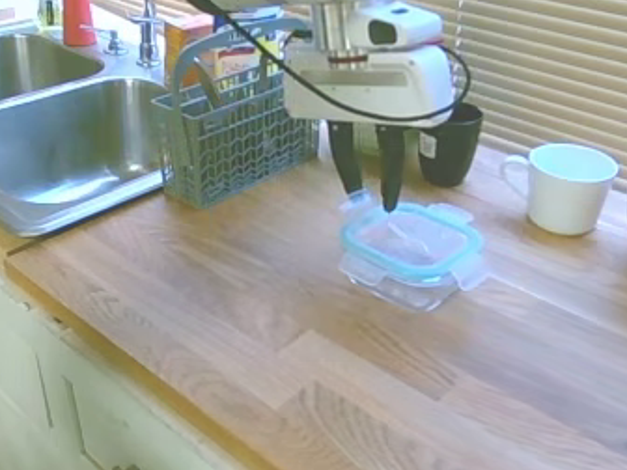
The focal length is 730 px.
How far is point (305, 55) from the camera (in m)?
0.77
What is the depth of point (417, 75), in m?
0.68
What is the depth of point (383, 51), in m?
0.69
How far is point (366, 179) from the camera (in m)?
0.81
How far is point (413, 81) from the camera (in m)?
0.69
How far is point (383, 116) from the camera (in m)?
0.73
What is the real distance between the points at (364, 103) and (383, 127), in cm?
3.1
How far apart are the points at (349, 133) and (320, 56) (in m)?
0.09
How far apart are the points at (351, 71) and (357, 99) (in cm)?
2.9
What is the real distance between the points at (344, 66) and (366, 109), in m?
0.05
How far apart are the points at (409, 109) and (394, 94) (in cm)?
2.2
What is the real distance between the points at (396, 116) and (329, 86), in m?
0.09
